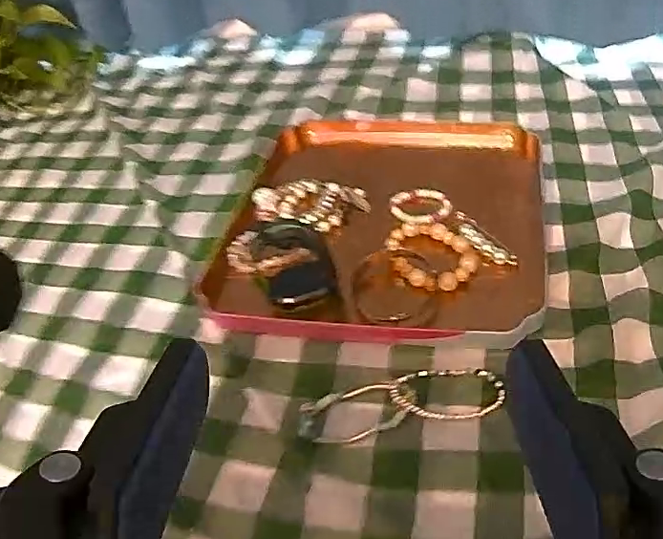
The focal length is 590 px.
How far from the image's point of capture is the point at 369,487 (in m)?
0.32

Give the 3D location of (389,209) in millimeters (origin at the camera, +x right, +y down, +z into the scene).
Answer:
(49, -50, 494)

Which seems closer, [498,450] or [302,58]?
[498,450]

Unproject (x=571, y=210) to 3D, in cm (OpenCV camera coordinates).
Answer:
(19.6, -4.5, 45.0)

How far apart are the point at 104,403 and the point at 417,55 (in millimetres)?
538

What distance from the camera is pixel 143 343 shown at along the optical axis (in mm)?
423

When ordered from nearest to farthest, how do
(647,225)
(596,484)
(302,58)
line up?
1. (596,484)
2. (647,225)
3. (302,58)

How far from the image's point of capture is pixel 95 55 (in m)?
0.79

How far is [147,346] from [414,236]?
222mm

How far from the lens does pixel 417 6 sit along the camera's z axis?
0.65m

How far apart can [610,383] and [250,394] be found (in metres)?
0.23

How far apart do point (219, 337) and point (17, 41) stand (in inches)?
25.34

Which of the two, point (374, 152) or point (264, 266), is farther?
point (374, 152)

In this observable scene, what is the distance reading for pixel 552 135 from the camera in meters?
0.53

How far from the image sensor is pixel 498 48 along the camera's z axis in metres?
0.64

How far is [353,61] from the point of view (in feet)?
2.33

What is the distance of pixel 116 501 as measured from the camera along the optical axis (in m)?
0.08

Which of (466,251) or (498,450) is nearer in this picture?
(498,450)

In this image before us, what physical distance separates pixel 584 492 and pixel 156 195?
52.3 centimetres

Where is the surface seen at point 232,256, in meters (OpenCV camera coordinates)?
(-0.081, -0.010, 0.476)

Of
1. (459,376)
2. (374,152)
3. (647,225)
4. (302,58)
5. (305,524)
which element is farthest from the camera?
(302,58)

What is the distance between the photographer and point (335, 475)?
1.073 ft

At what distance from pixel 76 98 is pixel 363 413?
0.66m
